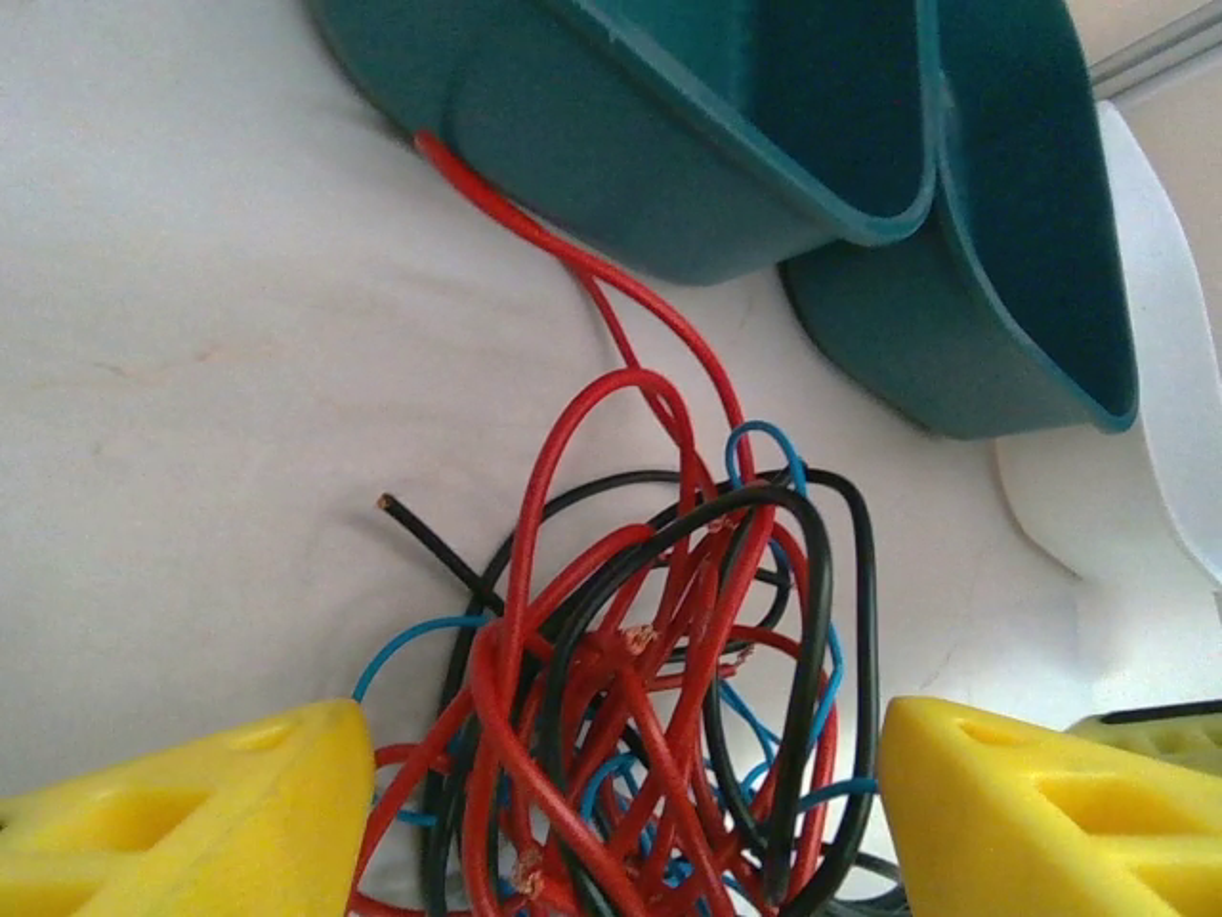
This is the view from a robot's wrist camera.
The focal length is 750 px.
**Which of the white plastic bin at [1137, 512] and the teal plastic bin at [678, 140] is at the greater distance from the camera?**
The white plastic bin

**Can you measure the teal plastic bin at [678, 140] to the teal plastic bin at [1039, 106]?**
Roughly 31.8 cm

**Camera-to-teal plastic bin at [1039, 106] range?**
Roughly 36.7 cm

